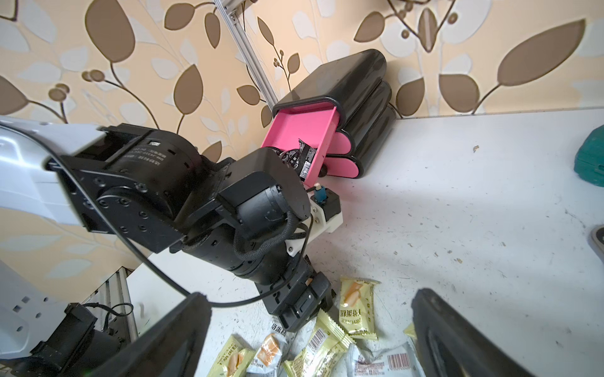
- Counting the white packet seen at (265, 364) and the yellow packet seen at (357, 310), how many lie further left in the image than the yellow packet seen at (357, 310): one or none?
= one
- To switch this shot from landscape to portrait, suppose you rotate it a quarter turn to the right, clockwise. Would the yellow packet seen at (357, 310) then sit above or below the white packet seen at (265, 364)?
= below
